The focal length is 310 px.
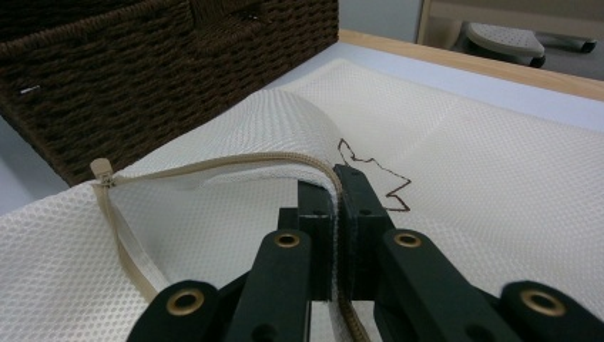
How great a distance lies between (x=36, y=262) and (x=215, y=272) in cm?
8.7

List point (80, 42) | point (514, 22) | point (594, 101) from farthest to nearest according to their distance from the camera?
point (514, 22), point (594, 101), point (80, 42)

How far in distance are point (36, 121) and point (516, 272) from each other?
31.4 cm

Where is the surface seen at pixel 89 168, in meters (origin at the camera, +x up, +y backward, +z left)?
(0.001, -0.246, 0.170)

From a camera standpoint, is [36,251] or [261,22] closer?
[36,251]

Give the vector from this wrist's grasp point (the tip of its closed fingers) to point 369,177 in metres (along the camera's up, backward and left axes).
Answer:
(0.001, -0.126, -0.044)

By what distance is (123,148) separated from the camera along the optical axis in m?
0.260

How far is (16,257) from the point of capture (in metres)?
0.143

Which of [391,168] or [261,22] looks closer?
[391,168]

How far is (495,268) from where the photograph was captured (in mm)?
172

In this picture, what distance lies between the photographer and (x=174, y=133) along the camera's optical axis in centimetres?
29.2

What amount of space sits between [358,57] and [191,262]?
12.62 inches

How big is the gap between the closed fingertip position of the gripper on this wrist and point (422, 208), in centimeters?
12.7

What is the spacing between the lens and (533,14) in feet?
3.585

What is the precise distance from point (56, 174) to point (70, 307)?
168 mm

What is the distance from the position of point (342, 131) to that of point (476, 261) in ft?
0.499

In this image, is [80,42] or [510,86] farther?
[510,86]

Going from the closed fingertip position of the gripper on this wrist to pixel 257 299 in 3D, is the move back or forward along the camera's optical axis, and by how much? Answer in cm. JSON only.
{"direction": "back", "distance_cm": 5.9}

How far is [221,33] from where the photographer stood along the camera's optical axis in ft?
0.961

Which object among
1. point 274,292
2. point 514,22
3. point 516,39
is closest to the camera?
point 274,292

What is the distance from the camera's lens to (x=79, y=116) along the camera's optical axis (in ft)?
0.744

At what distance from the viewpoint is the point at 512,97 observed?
0.993 ft

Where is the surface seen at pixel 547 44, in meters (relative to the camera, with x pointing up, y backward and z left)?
(0.645, -1.576, -1.263)

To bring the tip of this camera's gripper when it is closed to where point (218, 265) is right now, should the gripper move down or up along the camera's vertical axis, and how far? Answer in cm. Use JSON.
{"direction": "down", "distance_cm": 5.2}

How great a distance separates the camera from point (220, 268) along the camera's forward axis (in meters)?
0.189

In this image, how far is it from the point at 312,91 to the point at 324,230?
0.919 ft

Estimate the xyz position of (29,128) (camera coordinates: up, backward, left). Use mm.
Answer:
(28, -209, 186)
